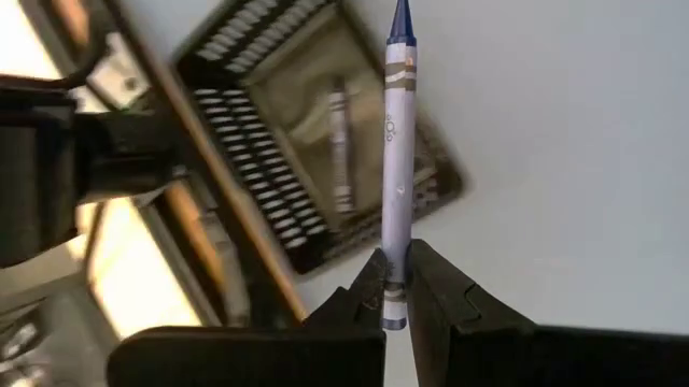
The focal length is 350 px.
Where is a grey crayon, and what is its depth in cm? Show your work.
Position in the image: (340, 138)
Edges: (338, 77), (344, 213)
Apparent span = sqrt((344 - 338)^2 + (213 - 77)^2) = 136 px
Physical span: about 9.1 cm
Distance = focal length * physical span / apparent span = 350 * 9.1 / 136 = 23.4 cm
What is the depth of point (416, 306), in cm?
7.5
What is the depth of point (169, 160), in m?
0.252
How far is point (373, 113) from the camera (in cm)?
22.8
